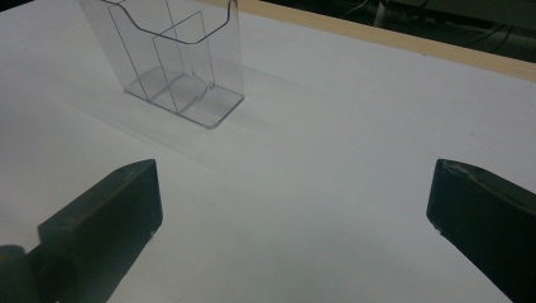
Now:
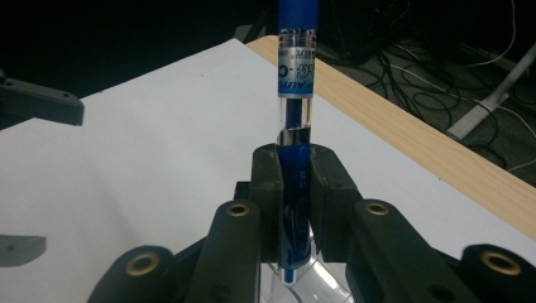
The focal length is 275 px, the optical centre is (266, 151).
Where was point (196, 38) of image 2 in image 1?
out of view
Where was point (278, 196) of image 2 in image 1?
on the gripper
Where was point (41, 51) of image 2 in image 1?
out of view
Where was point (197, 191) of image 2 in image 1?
[80, 63]
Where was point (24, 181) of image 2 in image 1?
out of view
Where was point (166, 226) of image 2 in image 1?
[52, 86]
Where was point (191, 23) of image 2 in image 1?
out of view
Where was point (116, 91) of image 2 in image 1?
out of view
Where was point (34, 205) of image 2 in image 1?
out of view
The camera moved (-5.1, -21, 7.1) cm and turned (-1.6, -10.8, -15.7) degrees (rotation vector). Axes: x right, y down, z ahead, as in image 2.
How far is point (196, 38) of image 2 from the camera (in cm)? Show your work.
Same point in image 1: out of view, so can't triangulate
Depth by eye ≈ 52.3 cm
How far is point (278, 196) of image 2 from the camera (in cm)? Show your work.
Same point in image 1: it moves with the camera, so can't triangulate
Depth by eye ≈ 7.7 cm
